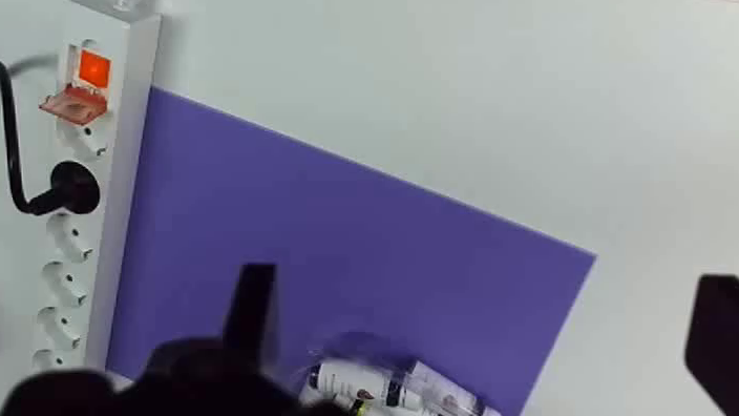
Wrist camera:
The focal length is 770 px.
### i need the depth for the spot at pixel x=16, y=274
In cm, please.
Approx. 62.7 centimetres

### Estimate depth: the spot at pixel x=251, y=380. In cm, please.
Approx. 11.2 centimetres

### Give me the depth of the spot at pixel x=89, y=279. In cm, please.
Approx. 55.8 centimetres

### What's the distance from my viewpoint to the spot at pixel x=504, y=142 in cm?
Approx. 49.0 centimetres

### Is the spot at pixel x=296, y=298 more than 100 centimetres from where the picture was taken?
No

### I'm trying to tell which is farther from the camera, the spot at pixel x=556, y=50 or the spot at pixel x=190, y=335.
The spot at pixel x=190, y=335

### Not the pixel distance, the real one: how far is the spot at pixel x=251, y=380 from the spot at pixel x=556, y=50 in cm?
Approx. 39.1 centimetres

